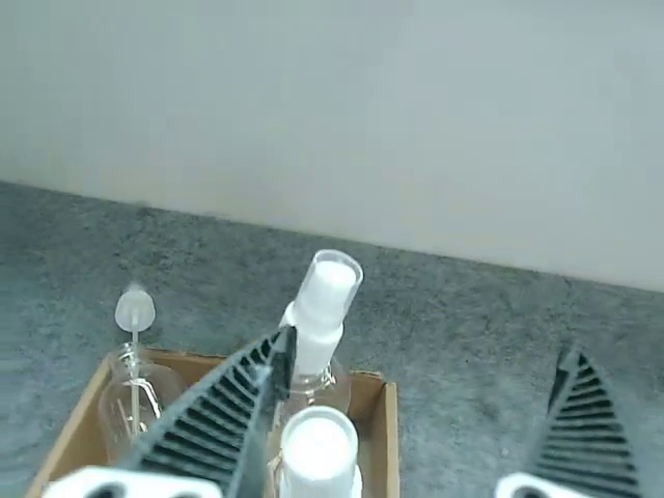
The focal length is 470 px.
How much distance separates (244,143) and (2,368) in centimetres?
22.1

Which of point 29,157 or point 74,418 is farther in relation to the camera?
point 29,157

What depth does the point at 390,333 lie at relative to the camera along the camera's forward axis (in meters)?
0.324

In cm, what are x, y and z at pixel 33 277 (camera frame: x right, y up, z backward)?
(-22.7, -2.0, -34.3)

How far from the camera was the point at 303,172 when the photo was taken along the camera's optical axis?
0.376m

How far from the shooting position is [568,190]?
1.133 feet

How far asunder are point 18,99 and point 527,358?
44.3 centimetres

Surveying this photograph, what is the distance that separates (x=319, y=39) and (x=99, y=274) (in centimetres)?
23.2

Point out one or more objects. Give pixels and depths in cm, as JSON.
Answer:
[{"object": "pale wall", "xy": [332, 115], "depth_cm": 34.4}]

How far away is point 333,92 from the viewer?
0.333 metres

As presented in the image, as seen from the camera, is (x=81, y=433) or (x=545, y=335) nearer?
(x=81, y=433)

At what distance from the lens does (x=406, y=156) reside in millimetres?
352

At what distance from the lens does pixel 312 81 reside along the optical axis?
0.331 m

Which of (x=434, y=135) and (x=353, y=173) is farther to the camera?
(x=353, y=173)

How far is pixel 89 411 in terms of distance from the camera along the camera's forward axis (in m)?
0.228

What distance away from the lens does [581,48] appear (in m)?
0.286

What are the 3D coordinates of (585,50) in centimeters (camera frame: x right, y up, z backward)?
(14.8, 12.2, -28.6)

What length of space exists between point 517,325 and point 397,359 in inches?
3.78
